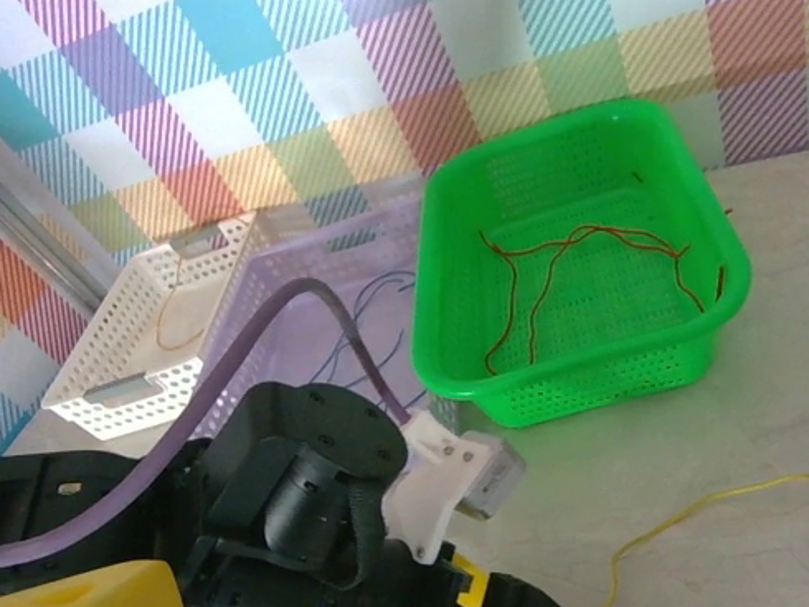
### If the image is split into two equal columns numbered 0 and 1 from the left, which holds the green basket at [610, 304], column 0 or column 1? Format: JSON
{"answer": "column 1"}

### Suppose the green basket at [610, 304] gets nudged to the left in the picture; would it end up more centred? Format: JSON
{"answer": "yes"}

